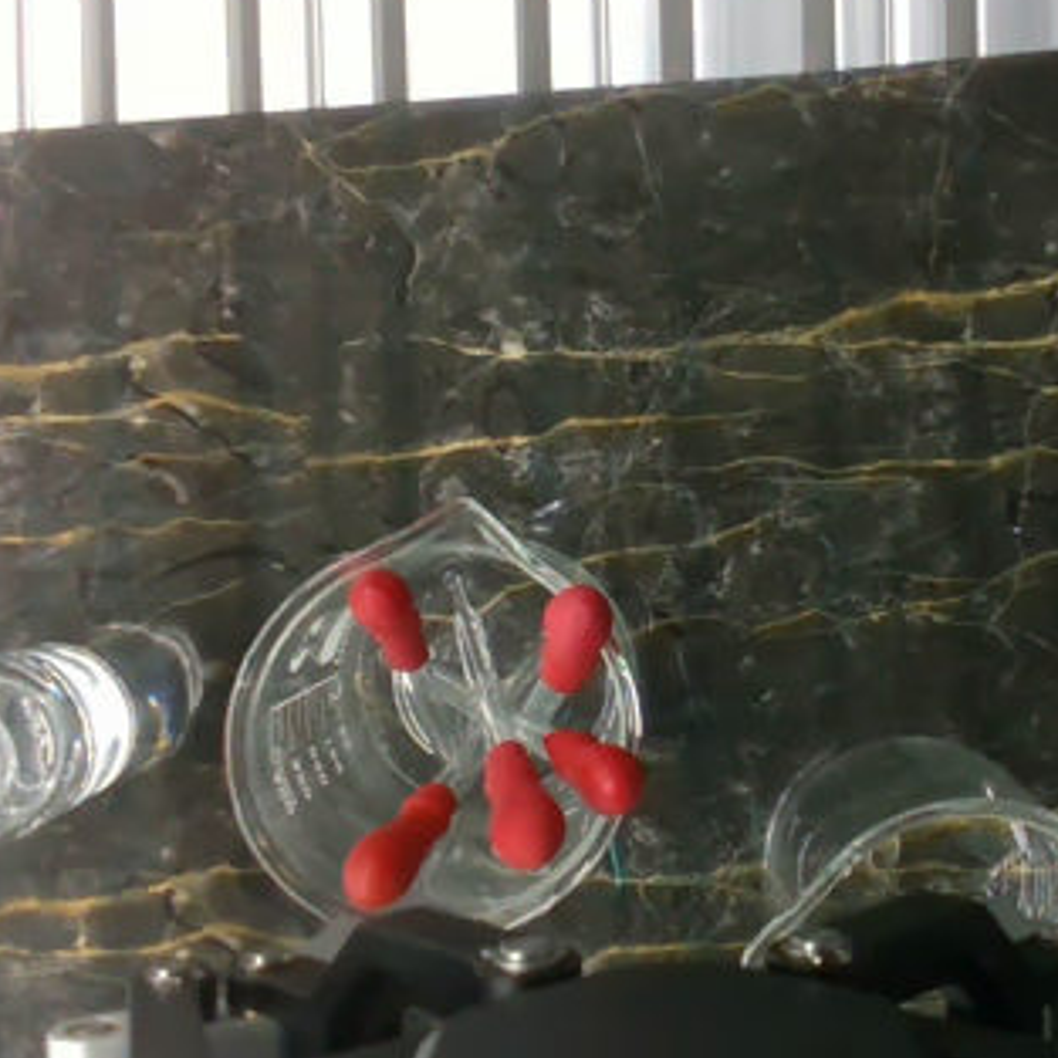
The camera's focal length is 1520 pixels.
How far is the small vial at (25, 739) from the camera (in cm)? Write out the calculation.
Actual size ≈ 4.2 cm
Endpoints: (4, 655), (46, 822)
Size in pixels = √((46 - 4)² + (822 - 655)²) = 172 px
Distance = focal length × actual size / size in pixels = 1520 × 4.2 / 172 = 37.1 cm
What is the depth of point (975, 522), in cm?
42.4
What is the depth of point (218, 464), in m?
0.42
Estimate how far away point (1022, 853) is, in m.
0.42
